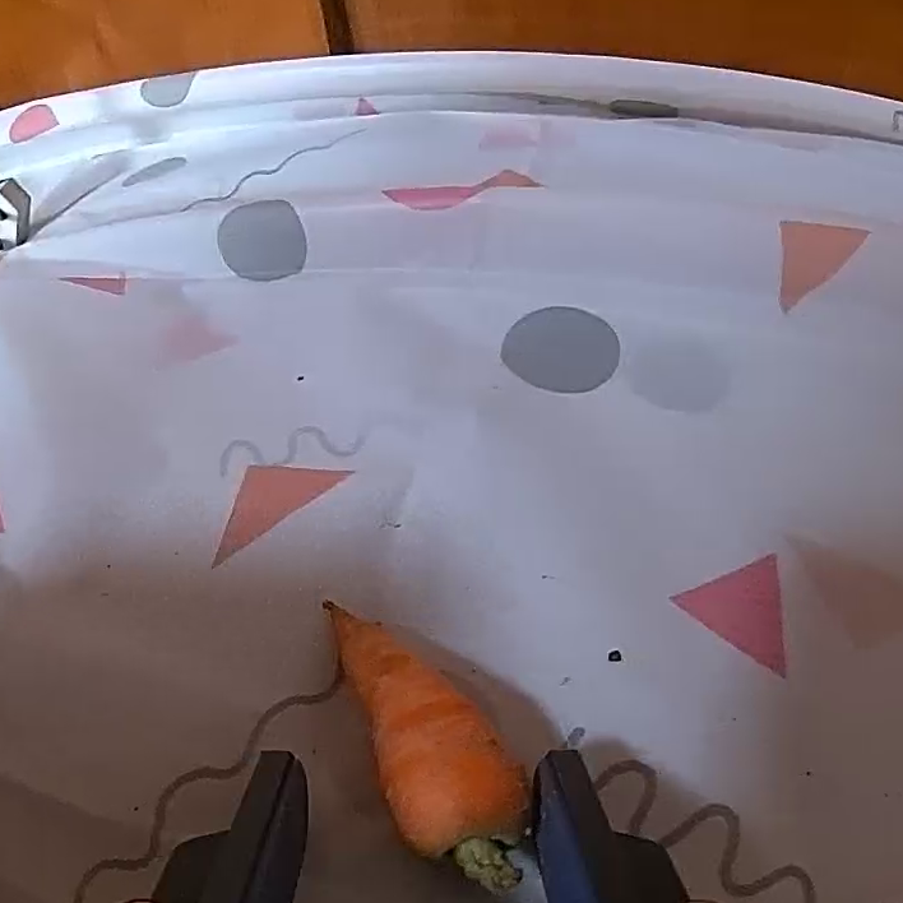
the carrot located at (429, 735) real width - 0.020 m.
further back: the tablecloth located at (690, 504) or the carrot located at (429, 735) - The tablecloth.
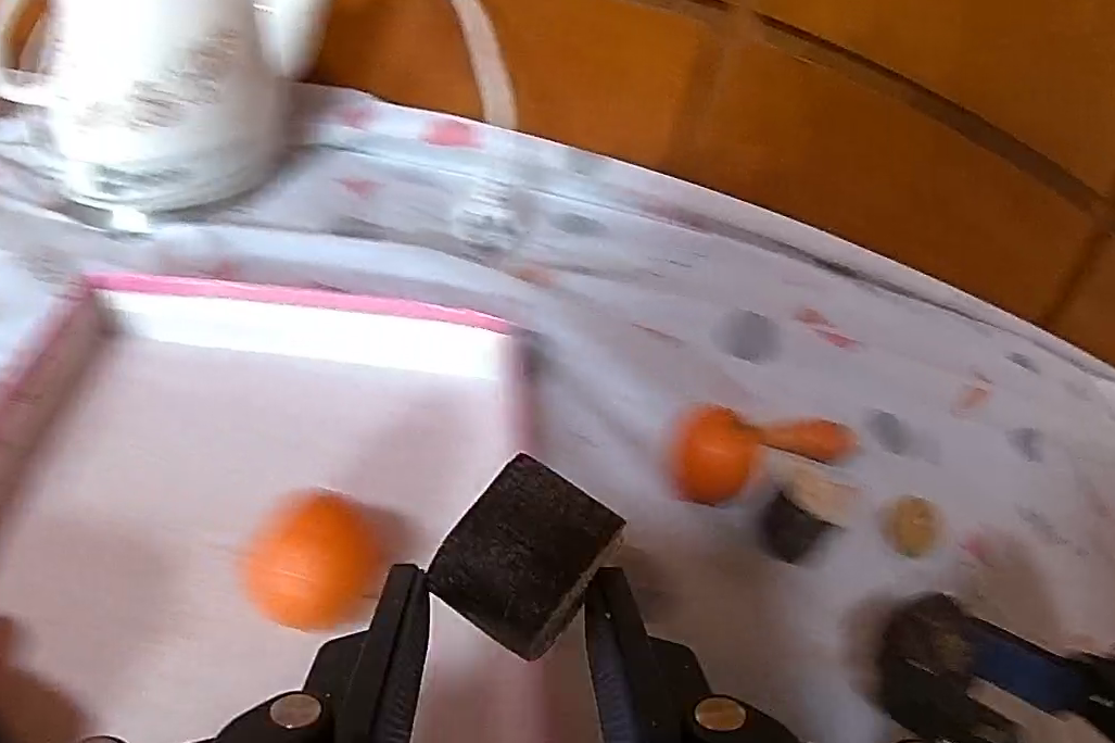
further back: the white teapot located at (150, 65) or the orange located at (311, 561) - The white teapot.
